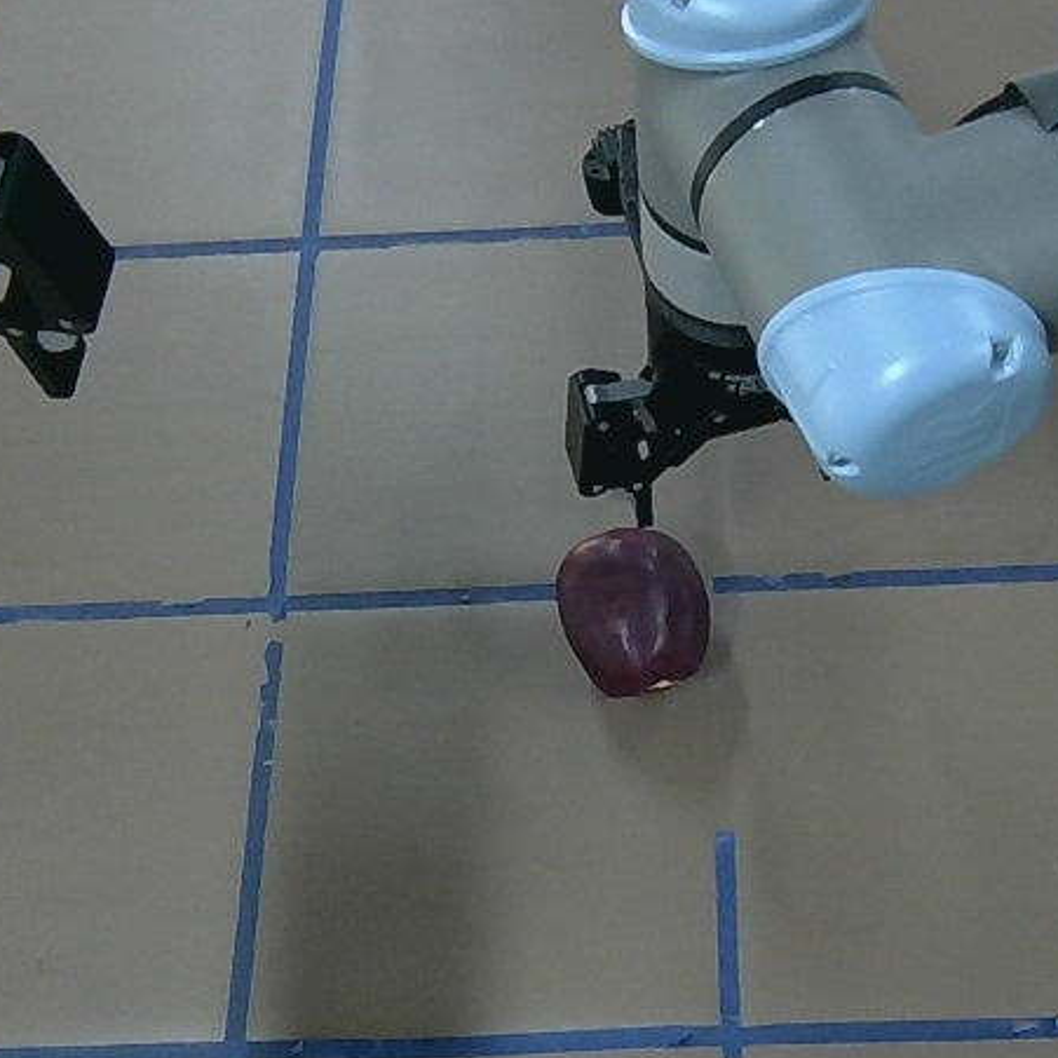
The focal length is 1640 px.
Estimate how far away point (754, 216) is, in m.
0.488
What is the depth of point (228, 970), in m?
0.810
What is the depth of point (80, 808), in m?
0.854
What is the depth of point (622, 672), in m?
0.812
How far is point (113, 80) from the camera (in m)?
1.054
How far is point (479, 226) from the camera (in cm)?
99.0
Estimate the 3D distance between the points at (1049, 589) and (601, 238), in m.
0.342
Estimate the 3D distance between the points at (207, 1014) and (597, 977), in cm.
19.2
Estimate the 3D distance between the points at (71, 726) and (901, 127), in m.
0.582
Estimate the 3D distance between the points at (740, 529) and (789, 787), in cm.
15.0
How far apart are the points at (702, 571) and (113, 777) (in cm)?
32.7
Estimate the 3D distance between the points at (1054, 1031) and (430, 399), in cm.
48.4
